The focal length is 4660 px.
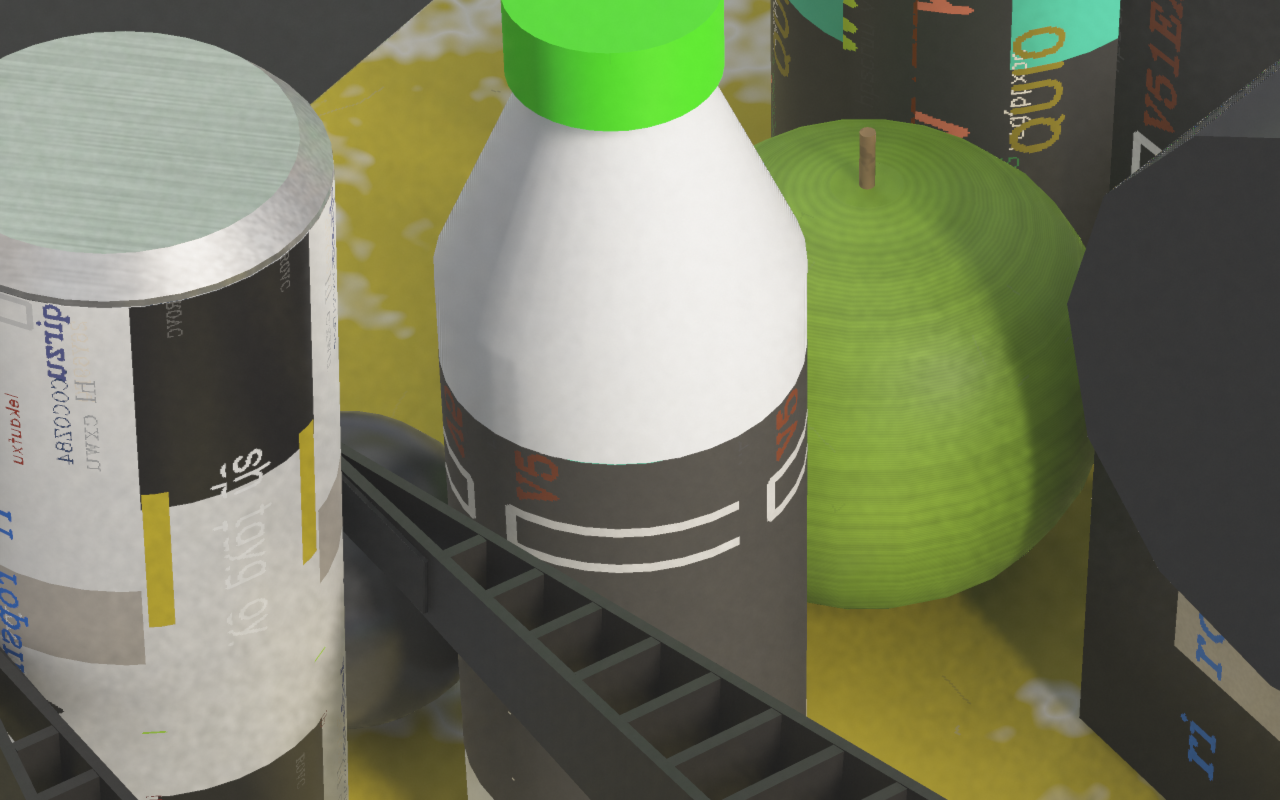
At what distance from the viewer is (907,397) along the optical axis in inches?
27.82

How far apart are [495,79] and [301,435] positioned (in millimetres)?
292

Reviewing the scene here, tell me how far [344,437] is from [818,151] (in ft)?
0.286

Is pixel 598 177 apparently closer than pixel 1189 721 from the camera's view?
Yes

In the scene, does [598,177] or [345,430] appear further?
[345,430]

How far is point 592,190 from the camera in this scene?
628 mm

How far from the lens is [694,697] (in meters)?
0.582

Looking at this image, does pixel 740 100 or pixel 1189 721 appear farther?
pixel 740 100

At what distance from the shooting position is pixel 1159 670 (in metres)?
0.707

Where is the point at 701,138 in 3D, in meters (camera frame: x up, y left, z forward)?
(0.035, -0.008, 0.631)

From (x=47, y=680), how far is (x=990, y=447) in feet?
0.585

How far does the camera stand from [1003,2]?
0.759 m

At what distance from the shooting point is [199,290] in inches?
21.78

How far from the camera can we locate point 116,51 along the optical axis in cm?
58.2

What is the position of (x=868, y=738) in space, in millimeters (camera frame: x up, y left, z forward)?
(-53, -36, 734)

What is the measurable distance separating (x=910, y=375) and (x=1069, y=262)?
3.7 centimetres

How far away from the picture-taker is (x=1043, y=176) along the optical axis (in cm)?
78.4
